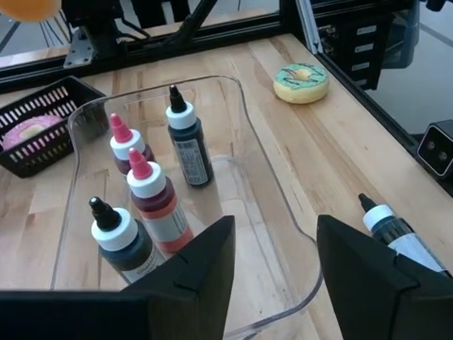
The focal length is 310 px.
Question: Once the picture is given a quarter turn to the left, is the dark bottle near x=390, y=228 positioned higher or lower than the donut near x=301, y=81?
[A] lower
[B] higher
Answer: [B] higher

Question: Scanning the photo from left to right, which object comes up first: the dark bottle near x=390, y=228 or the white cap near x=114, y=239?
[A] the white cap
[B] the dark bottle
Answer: [A] the white cap

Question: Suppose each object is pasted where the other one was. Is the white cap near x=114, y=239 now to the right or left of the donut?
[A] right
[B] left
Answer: [A] right

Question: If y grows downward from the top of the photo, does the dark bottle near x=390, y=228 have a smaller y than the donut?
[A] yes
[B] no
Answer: [B] no

